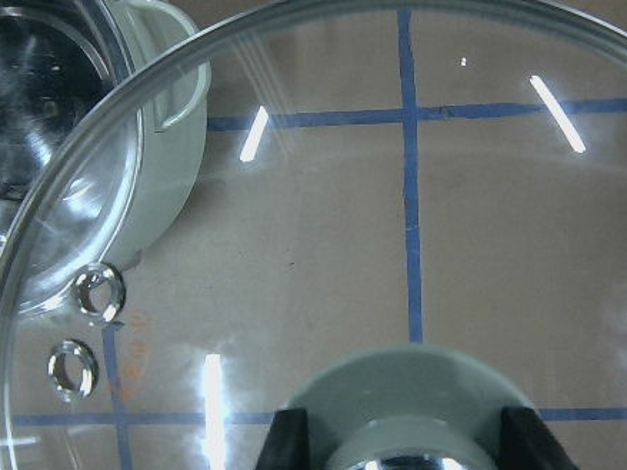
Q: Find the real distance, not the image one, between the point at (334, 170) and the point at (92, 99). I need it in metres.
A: 0.174
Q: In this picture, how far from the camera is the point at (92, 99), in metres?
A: 0.458
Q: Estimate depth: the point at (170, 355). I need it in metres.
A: 0.477
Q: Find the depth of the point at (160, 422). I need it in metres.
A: 0.470
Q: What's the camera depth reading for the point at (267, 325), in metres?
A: 0.511
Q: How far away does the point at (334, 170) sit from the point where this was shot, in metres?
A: 0.485
